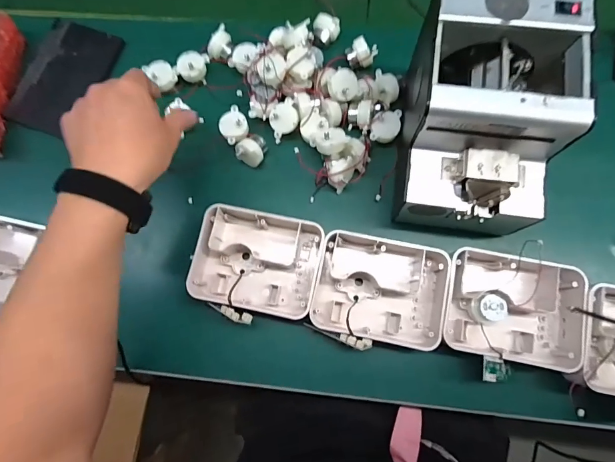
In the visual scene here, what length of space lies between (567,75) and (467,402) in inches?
12.98

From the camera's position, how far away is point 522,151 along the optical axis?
0.352 m

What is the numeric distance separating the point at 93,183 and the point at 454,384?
0.404m

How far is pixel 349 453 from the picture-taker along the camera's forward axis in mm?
426

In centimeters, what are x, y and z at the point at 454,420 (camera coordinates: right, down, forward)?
(17.9, 23.0, 45.9)

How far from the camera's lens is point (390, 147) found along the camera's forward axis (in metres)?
0.437

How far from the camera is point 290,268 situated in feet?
1.363

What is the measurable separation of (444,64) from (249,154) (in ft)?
0.730

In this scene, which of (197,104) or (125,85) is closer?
(125,85)

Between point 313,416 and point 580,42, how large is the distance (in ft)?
1.460

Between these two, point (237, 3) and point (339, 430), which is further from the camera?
point (237, 3)

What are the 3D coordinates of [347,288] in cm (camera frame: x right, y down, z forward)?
(4.4, 6.2, 40.8)

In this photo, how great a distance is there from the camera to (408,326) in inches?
15.52

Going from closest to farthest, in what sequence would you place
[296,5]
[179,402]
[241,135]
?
1. [241,135]
2. [296,5]
3. [179,402]

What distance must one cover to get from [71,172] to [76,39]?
309mm

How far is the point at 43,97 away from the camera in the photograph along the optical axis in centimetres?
48.3

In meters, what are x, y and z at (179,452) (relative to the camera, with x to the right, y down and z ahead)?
(-0.294, 0.510, 0.870)

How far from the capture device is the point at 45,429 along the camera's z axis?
0.257m

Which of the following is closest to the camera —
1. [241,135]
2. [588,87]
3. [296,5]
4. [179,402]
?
[588,87]

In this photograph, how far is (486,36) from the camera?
33.5 cm

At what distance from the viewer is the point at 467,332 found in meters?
0.389

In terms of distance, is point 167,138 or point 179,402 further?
point 179,402

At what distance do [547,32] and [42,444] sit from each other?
49.6cm
